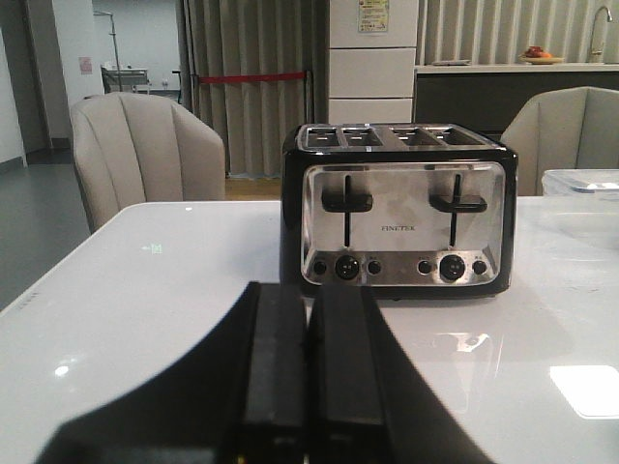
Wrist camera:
Q: Please tell me the depth of the spot at pixel (173, 305) as seen from the camera.
1: 21.3 inches 2: 9.8 inches 3: 46.1 inches 4: 99.8 inches
A: 1
Q: What's the camera depth reading for the spot at pixel (384, 227)?
1: 82.3 inches 2: 20.2 inches 3: 40.8 inches
A: 2
Q: Where along the depth axis is the spot at pixel (248, 437), counting from the camera?
1: 9.4 inches 2: 5.1 inches 3: 2.8 inches 4: 1.5 inches
A: 3
Q: Can you tell how far the spot at pixel (582, 146) is from the camera?
1: 63.9 inches 2: 32.7 inches 3: 125.0 inches 4: 244.6 inches
A: 1
Q: Camera distance of the spot at pixel (534, 126)?
1: 64.7 inches 2: 132.2 inches
A: 1
Q: what is distance of the spot at pixel (174, 331) to the camera
1: 86.0 inches 2: 19.3 inches 3: 52.3 inches 4: 31.7 inches
A: 2
